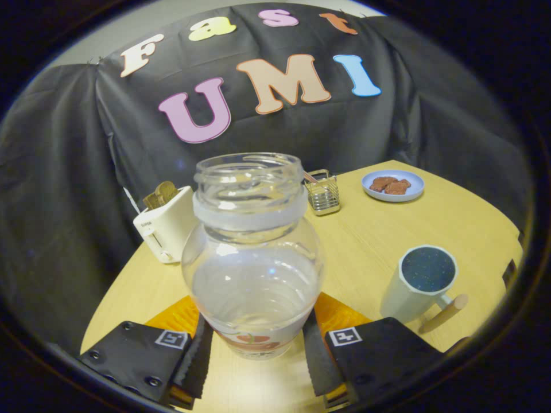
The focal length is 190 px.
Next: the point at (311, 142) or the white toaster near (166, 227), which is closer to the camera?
white toaster near (166, 227)

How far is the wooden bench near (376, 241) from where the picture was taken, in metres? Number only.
0.327

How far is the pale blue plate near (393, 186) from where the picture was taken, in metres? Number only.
0.470

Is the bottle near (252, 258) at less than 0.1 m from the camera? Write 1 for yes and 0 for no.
1

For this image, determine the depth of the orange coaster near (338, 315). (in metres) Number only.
0.089

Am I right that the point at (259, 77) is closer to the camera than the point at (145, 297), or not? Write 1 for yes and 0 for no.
0

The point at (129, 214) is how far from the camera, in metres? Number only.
0.659

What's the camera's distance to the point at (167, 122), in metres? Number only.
0.610

